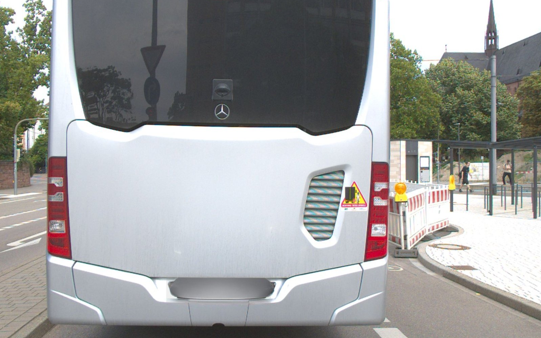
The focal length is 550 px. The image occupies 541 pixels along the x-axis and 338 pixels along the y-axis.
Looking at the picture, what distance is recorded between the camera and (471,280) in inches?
296

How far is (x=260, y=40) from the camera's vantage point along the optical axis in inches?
149

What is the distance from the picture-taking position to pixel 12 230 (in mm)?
14758

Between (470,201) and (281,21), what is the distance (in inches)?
912

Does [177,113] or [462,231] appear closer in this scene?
[177,113]

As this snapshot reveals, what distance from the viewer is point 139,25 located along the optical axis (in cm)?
369

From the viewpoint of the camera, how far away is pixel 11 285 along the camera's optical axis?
6.60 meters

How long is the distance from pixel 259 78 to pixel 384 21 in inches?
38.8

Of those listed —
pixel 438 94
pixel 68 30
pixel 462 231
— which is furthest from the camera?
pixel 438 94

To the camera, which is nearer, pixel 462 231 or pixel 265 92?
pixel 265 92

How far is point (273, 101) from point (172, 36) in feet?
2.73

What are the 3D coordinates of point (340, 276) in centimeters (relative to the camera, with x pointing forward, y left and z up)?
(382, -49, -72)

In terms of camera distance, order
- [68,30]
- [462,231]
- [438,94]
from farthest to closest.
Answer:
1. [438,94]
2. [462,231]
3. [68,30]

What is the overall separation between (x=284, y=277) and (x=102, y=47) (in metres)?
1.97

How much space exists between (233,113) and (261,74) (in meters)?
0.32

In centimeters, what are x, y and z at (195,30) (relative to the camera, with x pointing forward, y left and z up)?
(379, 53, 92)

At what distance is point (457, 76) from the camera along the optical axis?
77.9 metres

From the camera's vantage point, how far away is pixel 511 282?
23.7 ft

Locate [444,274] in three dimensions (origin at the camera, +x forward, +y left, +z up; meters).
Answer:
(8.32, -2.63, -1.51)

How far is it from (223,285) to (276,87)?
1350 millimetres

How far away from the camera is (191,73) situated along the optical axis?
3.80 metres

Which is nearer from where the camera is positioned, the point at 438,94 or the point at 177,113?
the point at 177,113

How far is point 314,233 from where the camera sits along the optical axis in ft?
12.6
